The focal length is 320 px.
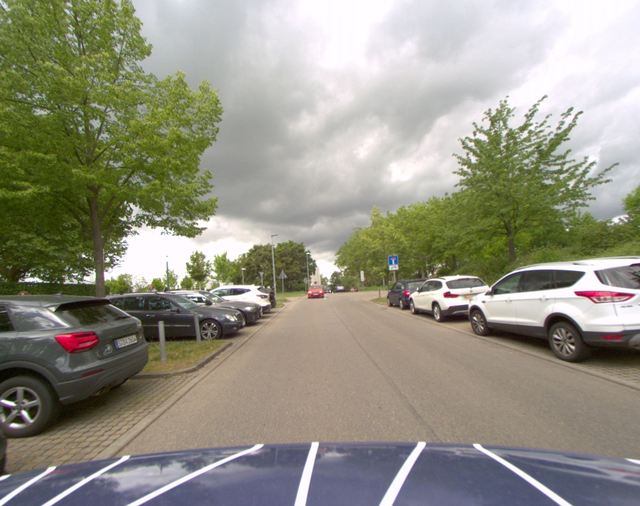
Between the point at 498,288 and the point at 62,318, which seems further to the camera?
the point at 498,288

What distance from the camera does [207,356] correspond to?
7068mm

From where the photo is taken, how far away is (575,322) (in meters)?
4.99

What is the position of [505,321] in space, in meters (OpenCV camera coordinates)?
(4.00, 1.50, 6.76)

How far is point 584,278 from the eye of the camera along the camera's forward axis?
16.8 ft

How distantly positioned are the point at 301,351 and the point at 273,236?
21.8 m

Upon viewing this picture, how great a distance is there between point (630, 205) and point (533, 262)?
4900 cm

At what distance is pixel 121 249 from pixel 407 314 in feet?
94.6

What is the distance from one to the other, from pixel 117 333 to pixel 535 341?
7.04 meters

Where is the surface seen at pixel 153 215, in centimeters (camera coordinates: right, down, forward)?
(-363, -79, 694)

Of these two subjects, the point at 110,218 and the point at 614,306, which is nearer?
the point at 614,306

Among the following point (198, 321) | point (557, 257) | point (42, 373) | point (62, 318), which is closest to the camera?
point (42, 373)

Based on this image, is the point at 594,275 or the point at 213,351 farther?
the point at 213,351

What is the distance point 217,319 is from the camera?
8772mm

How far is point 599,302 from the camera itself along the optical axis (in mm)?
4815

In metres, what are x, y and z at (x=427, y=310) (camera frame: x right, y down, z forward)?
(3.97, 2.12, 11.53)

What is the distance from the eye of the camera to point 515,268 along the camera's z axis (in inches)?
558

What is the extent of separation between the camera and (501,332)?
6.92 metres

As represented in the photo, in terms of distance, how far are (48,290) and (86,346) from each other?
16900 millimetres

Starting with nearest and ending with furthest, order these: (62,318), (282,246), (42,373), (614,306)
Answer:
1. (42,373)
2. (62,318)
3. (614,306)
4. (282,246)

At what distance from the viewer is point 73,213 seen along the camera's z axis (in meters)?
6.69

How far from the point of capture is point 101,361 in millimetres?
3671

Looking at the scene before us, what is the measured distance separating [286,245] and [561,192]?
179 ft
